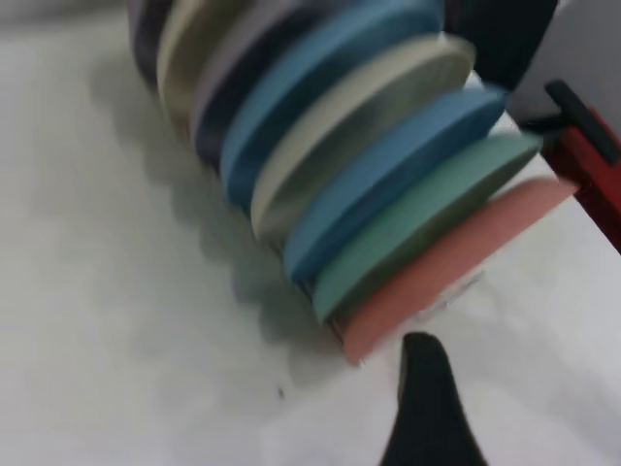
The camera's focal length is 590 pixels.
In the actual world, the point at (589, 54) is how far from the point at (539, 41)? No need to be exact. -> about 21 centimetres
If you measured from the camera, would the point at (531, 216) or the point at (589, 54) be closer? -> the point at (531, 216)
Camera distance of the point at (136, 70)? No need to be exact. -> about 50 centimetres
